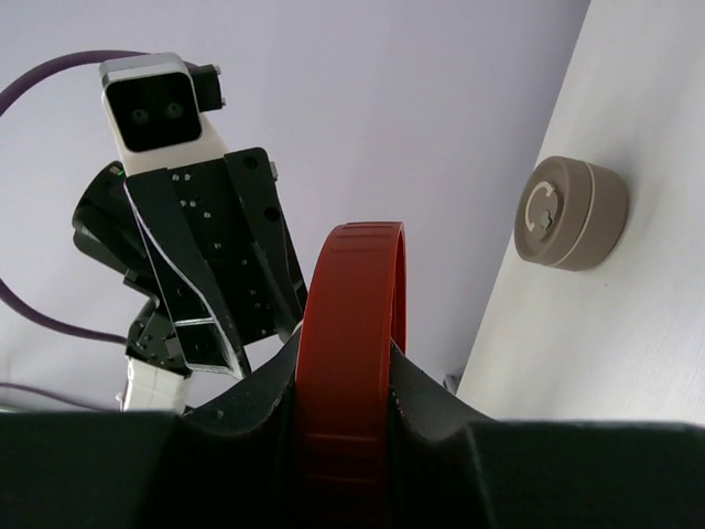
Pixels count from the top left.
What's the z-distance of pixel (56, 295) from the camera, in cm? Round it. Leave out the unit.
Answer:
81
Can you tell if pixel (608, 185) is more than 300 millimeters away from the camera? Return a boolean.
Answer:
True
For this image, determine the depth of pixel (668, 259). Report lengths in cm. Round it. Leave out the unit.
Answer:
35
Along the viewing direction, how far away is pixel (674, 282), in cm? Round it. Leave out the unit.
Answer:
34
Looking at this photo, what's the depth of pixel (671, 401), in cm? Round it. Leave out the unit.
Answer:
32
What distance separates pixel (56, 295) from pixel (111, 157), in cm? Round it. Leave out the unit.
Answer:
29
